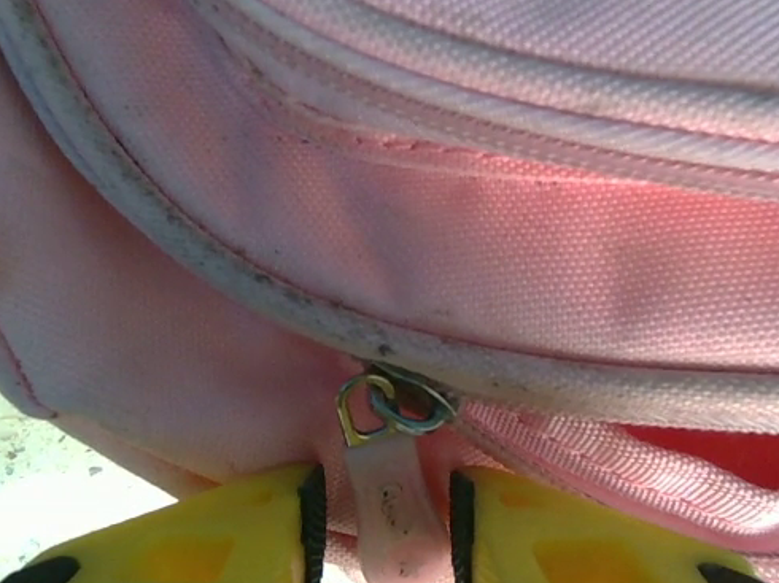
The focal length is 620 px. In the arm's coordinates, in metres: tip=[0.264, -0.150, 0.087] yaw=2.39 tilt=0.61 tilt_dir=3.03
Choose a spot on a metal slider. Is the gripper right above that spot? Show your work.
Metal slider: pixel (393, 404)
Where the gripper would land: (385, 496)
Gap right in the image ≈ -0.003 m
Gap up in the image ≈ 0.018 m
Image right, in the arm's axes = (cos(yaw), sin(yaw)) = (cos(2.39), sin(2.39)) = (-0.731, 0.683)
Image up, in the arm's axes = (-sin(yaw), cos(yaw)) = (-0.683, -0.731)
Move = gap right × image right + gap up × image up = -0.003 × (-0.731, 0.683) + 0.018 × (-0.683, -0.731) = (-0.010, -0.015) m
New position = tip + move = (0.264, -0.150) + (-0.010, -0.015) = (0.254, -0.165) m
Distance to move = √((-0.010)² + (-0.015)²) = 0.018 m
Lined up (within 0.02 m)? 0.018 < 0.02, so yes
